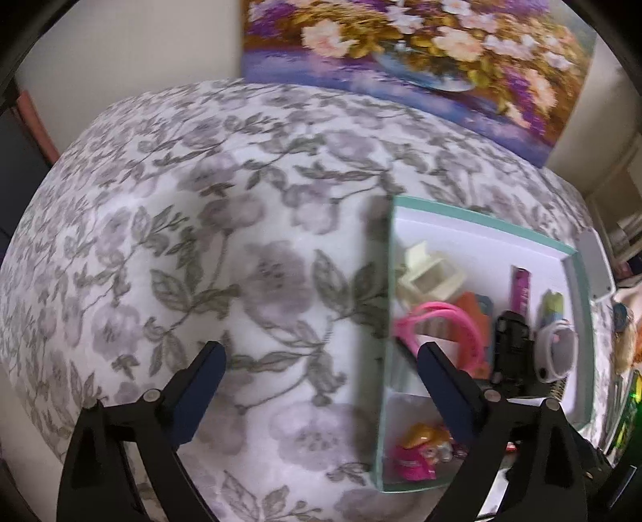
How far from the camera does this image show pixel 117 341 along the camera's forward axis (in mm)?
165

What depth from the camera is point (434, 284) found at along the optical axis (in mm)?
170

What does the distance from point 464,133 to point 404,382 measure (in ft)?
1.263

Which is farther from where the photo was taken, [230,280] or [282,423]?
[230,280]

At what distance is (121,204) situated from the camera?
8.70 inches

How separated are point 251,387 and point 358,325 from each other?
93 mm

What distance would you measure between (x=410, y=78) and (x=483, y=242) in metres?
0.281

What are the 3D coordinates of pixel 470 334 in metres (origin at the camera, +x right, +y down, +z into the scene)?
(0.100, 0.039, 0.139)

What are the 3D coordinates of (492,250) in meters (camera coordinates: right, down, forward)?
(0.181, -0.027, 0.212)

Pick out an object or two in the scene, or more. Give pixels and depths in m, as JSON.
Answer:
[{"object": "floral cloth", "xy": [181, 240], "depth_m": 0.206}]

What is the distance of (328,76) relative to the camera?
0.307 meters

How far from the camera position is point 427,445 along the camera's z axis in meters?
0.120

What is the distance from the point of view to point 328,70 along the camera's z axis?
29.8 cm

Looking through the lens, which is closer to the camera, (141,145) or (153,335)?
(153,335)

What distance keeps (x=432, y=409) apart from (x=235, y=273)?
0.193 m

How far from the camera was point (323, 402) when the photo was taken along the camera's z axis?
16.1 centimetres

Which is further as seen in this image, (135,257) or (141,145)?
(141,145)

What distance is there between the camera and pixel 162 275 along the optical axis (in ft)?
0.631
